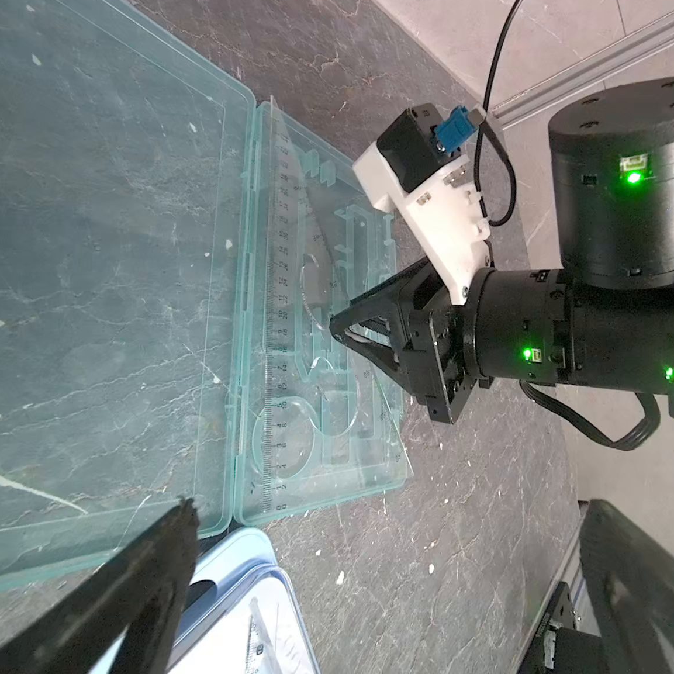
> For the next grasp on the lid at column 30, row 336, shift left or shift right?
left
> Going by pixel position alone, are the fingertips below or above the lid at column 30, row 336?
below
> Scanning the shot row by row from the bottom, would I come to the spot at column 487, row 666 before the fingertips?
yes
